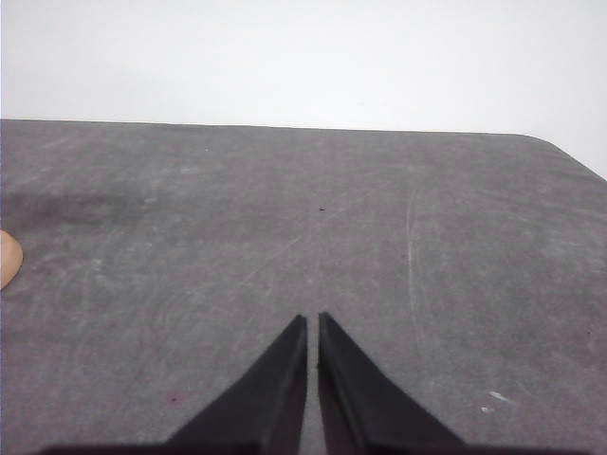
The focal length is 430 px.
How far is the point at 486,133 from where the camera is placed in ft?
2.383

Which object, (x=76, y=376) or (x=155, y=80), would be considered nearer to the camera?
(x=76, y=376)

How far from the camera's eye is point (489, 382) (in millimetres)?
269

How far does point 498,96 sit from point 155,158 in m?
0.530

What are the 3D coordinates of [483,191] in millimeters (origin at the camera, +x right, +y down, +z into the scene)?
(207, -43, 520)

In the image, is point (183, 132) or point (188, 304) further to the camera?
point (183, 132)

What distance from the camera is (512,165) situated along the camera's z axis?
599 mm

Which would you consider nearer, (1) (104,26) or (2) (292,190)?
(2) (292,190)

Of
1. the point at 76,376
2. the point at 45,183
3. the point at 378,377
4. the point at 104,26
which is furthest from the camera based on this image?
the point at 104,26

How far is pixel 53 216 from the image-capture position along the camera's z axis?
42.9cm

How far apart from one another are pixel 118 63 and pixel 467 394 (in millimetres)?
662

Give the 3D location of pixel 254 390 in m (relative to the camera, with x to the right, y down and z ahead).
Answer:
(-0.011, 0.032, 0.083)

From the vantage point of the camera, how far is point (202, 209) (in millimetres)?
454

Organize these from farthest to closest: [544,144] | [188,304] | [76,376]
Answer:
[544,144]
[188,304]
[76,376]

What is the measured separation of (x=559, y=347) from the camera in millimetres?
298

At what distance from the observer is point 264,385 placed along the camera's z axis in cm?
8.5

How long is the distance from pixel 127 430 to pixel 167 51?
577 millimetres

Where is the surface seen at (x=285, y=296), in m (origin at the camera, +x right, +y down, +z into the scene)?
(-0.020, 0.055, 0.333)

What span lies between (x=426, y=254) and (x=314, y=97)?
1.268 ft

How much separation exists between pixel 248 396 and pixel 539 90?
746 mm

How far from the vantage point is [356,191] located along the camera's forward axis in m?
0.506

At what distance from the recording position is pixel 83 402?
0.246 meters
